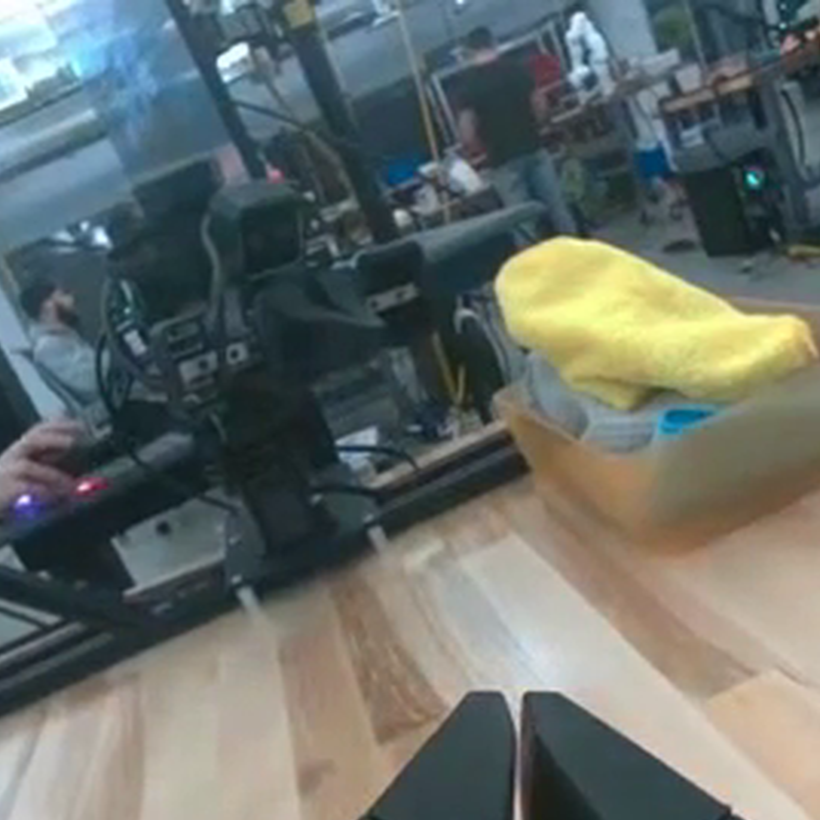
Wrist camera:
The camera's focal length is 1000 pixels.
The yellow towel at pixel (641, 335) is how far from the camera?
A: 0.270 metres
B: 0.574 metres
B: 0.574 metres
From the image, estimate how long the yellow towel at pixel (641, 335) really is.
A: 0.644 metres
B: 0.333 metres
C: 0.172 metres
C: 0.172 metres
